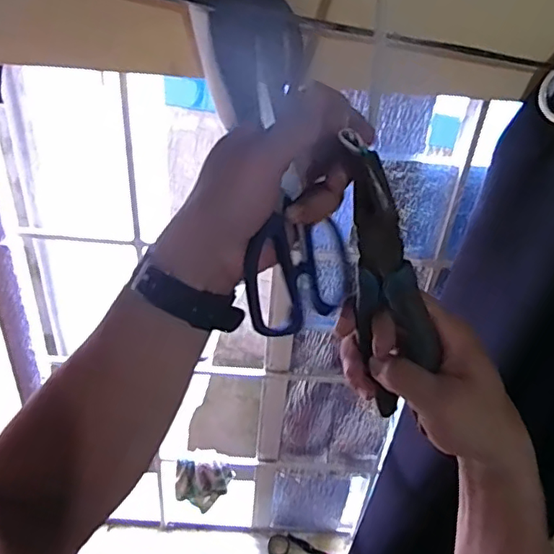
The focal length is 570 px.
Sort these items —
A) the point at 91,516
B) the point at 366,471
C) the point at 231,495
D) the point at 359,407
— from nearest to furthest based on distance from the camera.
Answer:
the point at 91,516
the point at 359,407
the point at 366,471
the point at 231,495

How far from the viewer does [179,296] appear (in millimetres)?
364

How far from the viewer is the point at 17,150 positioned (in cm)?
70.7

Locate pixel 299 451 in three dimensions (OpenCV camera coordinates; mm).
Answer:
(41, 315, 1036)

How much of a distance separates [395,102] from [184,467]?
0.72m

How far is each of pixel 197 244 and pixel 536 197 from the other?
14.25 inches

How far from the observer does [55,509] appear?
1.219ft

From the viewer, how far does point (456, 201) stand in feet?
2.30

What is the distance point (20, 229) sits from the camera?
0.74 metres

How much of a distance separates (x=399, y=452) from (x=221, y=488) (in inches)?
13.96

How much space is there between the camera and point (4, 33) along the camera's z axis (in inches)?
21.90

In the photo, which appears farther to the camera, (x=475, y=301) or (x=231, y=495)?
(x=231, y=495)

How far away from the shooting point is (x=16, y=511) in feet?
1.21

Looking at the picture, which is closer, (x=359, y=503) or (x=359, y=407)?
(x=359, y=407)

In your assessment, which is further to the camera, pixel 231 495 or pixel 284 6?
pixel 231 495

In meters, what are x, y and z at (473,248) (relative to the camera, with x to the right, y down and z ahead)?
(0.216, -0.031, 0.629)

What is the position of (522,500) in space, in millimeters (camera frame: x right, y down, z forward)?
(157, 143, 366)

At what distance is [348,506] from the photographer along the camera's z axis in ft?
3.75

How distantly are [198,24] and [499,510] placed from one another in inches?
17.32

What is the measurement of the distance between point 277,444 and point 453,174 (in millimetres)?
577

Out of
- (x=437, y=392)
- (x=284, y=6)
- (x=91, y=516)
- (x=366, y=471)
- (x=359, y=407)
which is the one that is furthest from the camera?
(x=366, y=471)

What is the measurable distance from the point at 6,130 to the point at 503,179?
56.4 centimetres

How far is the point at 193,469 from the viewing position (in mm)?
1023
